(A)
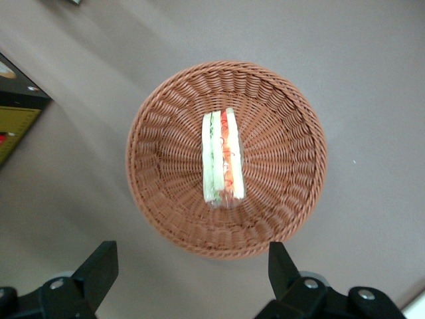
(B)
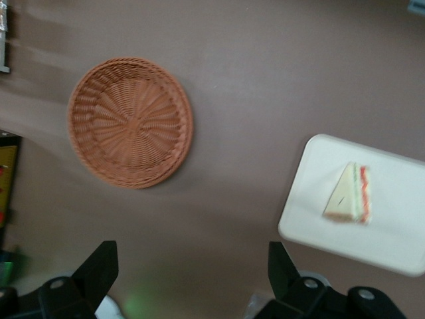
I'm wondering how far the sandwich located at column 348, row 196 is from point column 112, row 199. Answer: 58.6 centimetres
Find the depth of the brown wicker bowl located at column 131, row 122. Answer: Depth: 62.1 centimetres.
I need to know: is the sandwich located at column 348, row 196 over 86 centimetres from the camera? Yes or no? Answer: No
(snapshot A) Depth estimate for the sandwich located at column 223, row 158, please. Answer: 33.6 centimetres or so.
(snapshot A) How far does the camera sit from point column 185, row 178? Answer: Looks like 42.7 centimetres.
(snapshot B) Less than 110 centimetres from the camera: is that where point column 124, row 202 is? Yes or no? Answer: Yes
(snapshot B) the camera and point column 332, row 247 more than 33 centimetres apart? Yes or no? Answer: Yes
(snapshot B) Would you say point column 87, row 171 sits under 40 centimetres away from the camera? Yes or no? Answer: No
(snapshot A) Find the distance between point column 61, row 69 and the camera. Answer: 42.8 centimetres.
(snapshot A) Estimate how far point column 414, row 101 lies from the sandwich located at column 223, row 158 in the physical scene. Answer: I get 31.7 centimetres.
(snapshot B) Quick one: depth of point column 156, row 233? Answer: Depth: 67.3 centimetres.
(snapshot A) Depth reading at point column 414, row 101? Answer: Maybe 39.8 centimetres.
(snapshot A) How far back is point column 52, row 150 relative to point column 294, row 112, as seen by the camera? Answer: My estimate is 7.7 centimetres.
